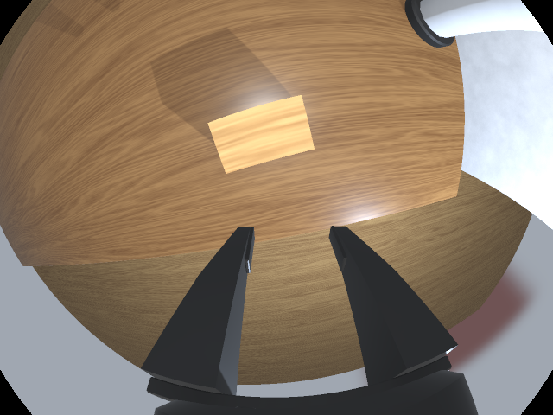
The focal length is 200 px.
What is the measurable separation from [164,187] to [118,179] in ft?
0.277

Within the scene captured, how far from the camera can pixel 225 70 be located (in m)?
0.181

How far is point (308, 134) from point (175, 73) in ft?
0.565

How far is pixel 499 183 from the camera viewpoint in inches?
9.68

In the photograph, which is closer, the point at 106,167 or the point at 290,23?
the point at 290,23

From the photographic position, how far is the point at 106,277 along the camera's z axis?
1.373 m

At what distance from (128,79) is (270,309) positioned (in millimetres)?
1719

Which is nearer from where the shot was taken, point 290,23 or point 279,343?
point 290,23

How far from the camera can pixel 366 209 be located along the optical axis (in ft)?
0.888

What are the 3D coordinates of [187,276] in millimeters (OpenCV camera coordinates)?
(-671, 515, 1333)

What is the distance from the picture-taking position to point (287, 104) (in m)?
0.156

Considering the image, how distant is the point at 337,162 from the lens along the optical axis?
237 millimetres

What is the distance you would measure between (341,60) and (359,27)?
0.058 m

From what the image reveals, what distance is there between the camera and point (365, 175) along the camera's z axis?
0.807 ft

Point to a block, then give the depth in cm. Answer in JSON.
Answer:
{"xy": [262, 134], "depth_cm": 16.8}

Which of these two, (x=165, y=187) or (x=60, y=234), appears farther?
(x=60, y=234)

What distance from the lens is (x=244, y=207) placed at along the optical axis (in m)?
0.260

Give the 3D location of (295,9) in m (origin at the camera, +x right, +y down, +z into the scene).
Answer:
(0.022, -0.225, 0.147)
